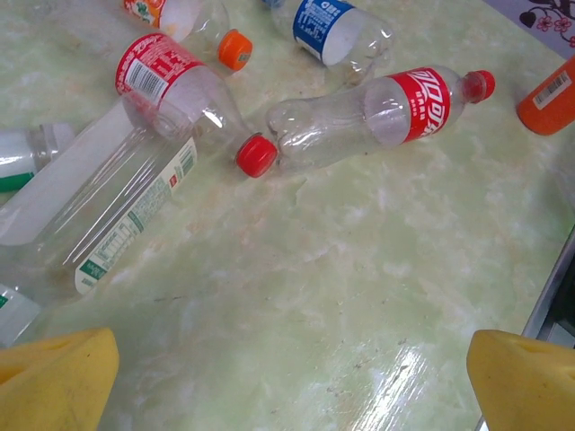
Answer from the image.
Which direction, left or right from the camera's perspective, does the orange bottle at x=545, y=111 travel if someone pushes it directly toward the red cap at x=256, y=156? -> left
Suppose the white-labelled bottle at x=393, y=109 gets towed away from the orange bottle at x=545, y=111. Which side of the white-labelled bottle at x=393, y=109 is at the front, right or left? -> left
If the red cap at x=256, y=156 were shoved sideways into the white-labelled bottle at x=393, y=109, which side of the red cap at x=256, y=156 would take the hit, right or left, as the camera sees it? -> right
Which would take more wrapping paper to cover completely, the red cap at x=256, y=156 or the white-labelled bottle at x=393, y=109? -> the white-labelled bottle
